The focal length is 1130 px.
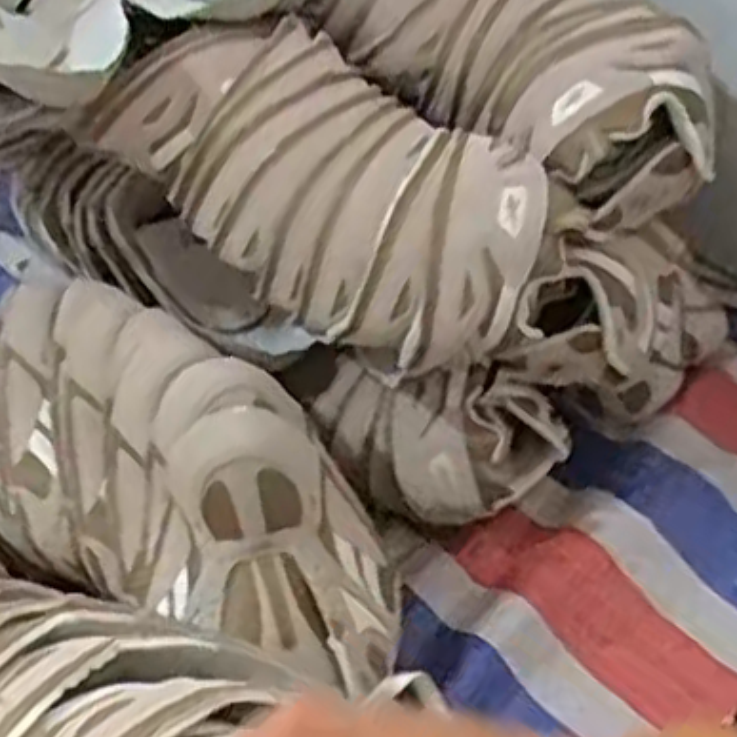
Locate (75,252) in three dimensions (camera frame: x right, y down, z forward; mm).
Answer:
(-250, -99, 985)

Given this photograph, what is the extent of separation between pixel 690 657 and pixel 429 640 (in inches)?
7.55

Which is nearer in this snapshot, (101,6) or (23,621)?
(23,621)

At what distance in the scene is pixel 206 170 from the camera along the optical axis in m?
0.827

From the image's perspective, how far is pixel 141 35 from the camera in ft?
2.948

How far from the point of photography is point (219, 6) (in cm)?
88.2

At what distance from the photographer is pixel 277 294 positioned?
0.793 meters

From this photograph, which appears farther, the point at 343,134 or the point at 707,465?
the point at 707,465

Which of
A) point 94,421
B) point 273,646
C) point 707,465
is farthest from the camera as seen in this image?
point 707,465

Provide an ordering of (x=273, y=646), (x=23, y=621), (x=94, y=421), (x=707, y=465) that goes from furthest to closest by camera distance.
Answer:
1. (x=707, y=465)
2. (x=94, y=421)
3. (x=273, y=646)
4. (x=23, y=621)

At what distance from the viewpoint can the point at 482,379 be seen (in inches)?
32.48

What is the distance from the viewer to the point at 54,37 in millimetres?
854

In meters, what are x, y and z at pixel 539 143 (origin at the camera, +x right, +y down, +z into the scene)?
(0.118, -0.155, 0.785)

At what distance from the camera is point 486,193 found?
2.332 ft

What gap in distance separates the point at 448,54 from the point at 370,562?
1.268ft

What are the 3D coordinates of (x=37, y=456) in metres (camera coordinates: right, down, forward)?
(-0.236, 0.063, 0.817)

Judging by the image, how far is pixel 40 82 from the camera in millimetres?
747

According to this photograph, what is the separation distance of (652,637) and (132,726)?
497 millimetres

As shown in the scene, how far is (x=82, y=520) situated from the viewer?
79.3 cm

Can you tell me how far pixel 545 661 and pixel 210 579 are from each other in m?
0.255

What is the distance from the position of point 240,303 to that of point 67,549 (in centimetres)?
25.0

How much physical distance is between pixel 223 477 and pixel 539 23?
0.418 m

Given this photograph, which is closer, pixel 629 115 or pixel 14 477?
pixel 629 115
